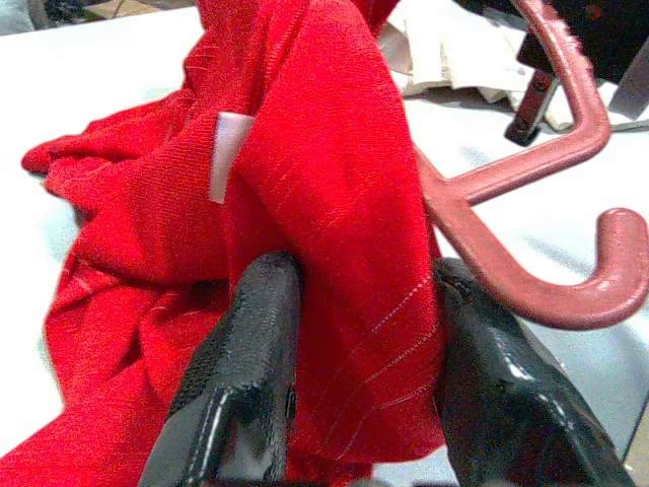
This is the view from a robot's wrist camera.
Guess how far the surface at (x=505, y=346) is from the lens. Reply in plain English.
Roughly 6.1 centimetres.

Measure the surface at (x=505, y=346) to the surface at (x=297, y=238), straight line. Reply in plain English.
They're about 4.5 centimetres apart.

Which of the surface at (x=479, y=355) and the surface at (x=297, y=238) is the camera farther from? Reply in plain English.
The more distant is the surface at (x=297, y=238).

